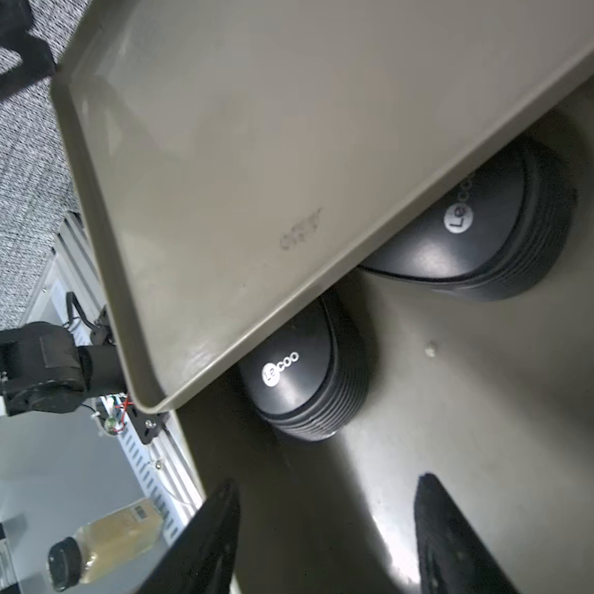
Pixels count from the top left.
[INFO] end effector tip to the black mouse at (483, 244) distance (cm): 8.9
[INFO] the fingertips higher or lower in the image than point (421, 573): higher
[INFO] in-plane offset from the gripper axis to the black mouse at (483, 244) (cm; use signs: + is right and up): 5.3, 5.3
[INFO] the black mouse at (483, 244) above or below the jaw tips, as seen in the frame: above
